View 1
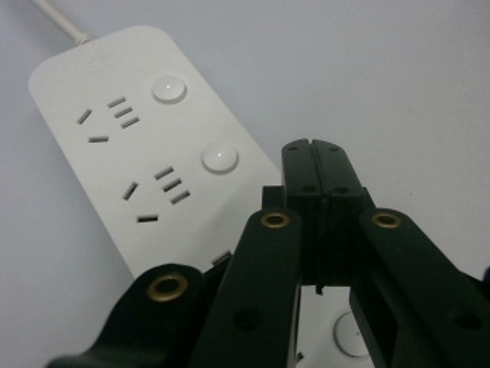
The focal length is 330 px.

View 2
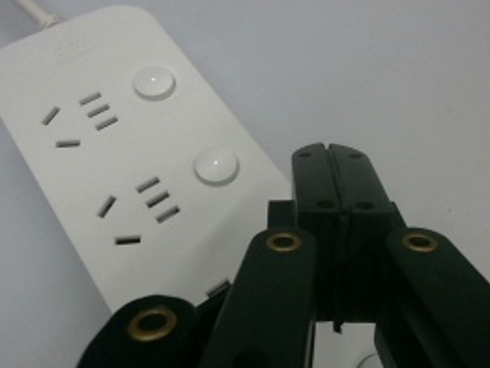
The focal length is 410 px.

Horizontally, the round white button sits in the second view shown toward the left.
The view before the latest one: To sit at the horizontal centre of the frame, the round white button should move right.
